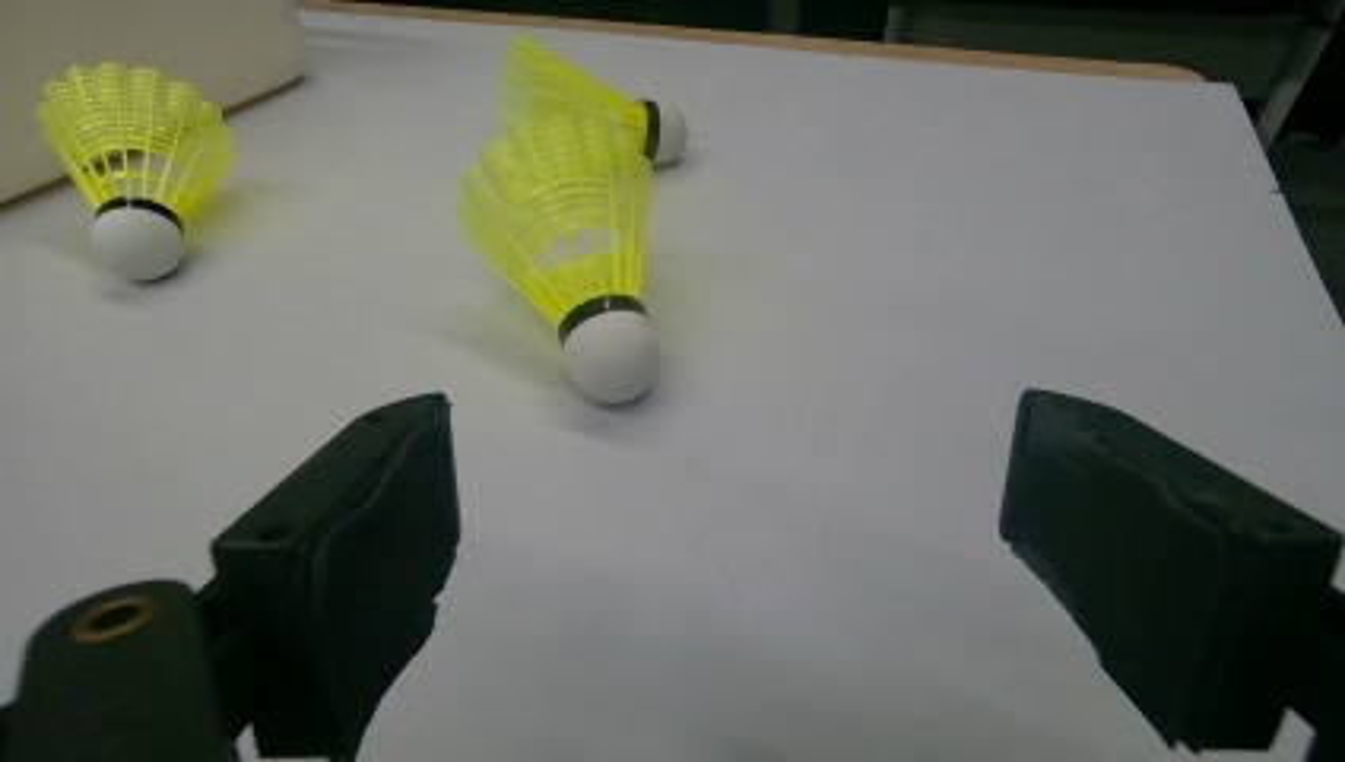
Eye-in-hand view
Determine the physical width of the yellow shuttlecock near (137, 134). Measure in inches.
2 inches
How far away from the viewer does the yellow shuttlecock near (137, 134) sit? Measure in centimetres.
26 centimetres
